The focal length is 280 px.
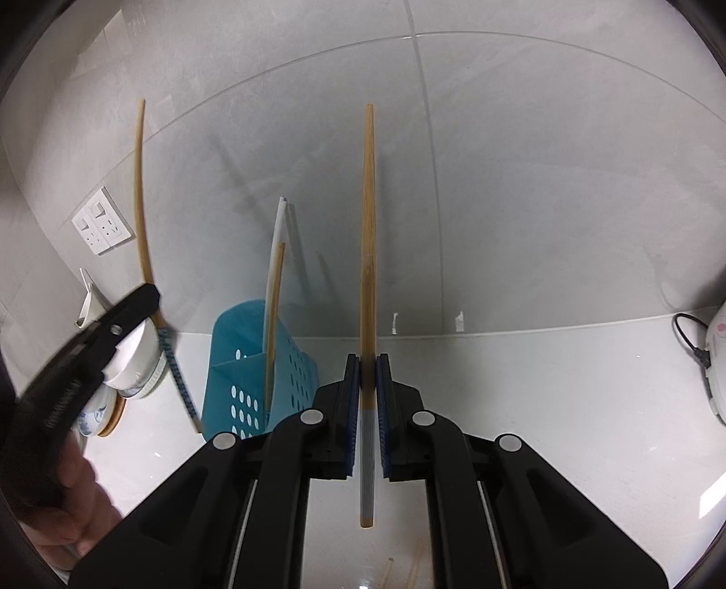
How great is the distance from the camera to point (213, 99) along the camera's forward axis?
150 mm

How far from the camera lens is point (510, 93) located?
0.432 feet

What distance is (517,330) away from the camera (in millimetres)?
325

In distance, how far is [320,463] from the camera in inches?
2.58

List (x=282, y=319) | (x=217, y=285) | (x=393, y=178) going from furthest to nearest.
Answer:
(x=282, y=319) > (x=217, y=285) > (x=393, y=178)

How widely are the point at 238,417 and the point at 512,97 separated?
1.219ft

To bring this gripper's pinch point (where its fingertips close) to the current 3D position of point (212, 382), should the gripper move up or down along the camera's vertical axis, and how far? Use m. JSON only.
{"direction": "down", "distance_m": 0.051}

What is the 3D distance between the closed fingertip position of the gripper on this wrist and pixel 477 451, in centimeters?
6.8

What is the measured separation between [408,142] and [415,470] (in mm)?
191

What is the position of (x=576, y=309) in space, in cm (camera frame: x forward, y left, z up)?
(28.2, -26.1, -1.8)

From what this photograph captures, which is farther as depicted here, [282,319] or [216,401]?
[282,319]

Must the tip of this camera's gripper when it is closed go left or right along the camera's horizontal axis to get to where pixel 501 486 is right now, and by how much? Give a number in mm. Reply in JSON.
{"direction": "right", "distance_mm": 34}

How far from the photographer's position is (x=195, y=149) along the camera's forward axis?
183 millimetres

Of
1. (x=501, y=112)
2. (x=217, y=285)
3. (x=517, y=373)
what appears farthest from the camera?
(x=217, y=285)

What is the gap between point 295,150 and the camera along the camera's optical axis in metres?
0.187

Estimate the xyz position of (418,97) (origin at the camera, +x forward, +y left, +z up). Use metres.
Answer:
(0.147, -0.031, 0.130)

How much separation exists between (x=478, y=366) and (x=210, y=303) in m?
0.377

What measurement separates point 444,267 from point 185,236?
285mm

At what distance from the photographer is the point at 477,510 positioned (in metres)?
0.044

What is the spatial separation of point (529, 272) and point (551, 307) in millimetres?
77

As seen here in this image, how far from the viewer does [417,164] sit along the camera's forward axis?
0.614 feet

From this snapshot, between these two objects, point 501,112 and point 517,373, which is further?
point 517,373

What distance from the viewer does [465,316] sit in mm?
317

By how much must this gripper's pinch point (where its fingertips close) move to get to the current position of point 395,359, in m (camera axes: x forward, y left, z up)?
(0.218, -0.031, -0.044)

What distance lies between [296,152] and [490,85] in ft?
0.488

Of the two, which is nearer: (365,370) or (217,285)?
(365,370)

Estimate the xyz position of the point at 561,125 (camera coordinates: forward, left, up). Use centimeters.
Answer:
(13.7, -13.8, 12.2)
